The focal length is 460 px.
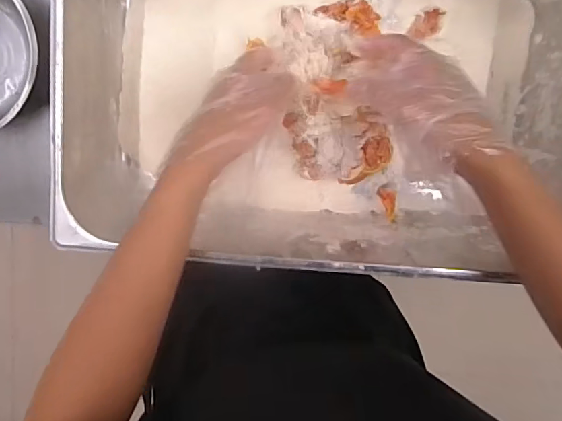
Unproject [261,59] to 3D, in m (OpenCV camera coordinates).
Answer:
(-0.020, -0.151, 0.442)

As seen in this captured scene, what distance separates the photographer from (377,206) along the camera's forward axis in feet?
1.899

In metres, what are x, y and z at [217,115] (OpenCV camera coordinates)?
(-0.055, -0.082, 0.380)

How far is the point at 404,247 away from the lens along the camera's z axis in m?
0.501

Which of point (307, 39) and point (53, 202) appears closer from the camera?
point (53, 202)

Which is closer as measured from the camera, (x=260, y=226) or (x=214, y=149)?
(x=214, y=149)

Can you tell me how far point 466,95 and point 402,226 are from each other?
0.197 meters

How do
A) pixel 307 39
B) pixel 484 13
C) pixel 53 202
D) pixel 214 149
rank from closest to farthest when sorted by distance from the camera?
1. pixel 214 149
2. pixel 53 202
3. pixel 307 39
4. pixel 484 13

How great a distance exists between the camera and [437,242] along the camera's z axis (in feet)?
1.714

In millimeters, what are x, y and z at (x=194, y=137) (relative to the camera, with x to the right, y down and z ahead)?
(-72, -62, 372)

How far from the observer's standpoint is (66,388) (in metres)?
0.341

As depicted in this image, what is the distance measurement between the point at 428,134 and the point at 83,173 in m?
0.330

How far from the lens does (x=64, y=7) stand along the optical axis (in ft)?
1.254

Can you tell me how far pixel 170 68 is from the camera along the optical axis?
0.501 m

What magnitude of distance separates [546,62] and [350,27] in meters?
0.217

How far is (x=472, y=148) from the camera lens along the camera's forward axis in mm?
387

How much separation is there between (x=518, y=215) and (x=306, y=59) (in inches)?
9.57

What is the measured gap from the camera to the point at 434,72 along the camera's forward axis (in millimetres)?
408

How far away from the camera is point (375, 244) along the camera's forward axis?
49.4 cm

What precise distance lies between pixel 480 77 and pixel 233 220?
329mm

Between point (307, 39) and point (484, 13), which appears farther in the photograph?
point (484, 13)

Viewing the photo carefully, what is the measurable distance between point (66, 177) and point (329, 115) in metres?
0.276

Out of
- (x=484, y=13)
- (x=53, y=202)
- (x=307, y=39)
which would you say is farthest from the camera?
(x=484, y=13)
